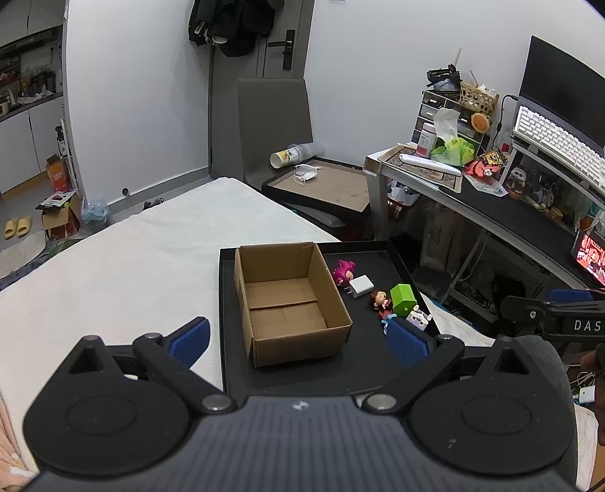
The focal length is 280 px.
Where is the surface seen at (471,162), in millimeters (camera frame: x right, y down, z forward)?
(482, -254, 661)

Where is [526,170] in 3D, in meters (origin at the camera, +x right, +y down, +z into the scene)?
(0.619, -0.225, 0.563)

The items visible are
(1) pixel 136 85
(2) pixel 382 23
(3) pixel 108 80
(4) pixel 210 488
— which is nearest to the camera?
(4) pixel 210 488

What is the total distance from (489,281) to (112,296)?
3.682 ft

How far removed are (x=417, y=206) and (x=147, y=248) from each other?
36.96 inches

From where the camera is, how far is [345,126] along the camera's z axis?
1.091m

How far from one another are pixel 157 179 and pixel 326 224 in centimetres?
133.8

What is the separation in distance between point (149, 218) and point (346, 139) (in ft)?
2.732

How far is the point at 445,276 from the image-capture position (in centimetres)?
105.7

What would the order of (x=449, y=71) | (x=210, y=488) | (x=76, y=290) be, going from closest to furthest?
(x=210, y=488), (x=76, y=290), (x=449, y=71)

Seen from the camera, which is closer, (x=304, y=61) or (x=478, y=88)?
(x=478, y=88)

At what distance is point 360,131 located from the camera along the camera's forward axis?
105.8 cm

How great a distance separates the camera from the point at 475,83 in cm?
65.4

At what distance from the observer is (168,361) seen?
2.91 inches

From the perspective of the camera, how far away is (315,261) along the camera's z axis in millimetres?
533

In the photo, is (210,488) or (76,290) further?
(76,290)

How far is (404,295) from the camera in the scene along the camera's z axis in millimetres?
527

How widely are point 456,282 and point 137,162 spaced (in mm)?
1753

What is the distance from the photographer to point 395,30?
29.13 inches

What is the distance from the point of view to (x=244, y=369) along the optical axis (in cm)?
42.4

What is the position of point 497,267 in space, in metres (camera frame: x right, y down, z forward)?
(0.732, 0.054, 0.859)

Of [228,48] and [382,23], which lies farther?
[228,48]

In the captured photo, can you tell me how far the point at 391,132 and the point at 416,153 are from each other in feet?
1.095
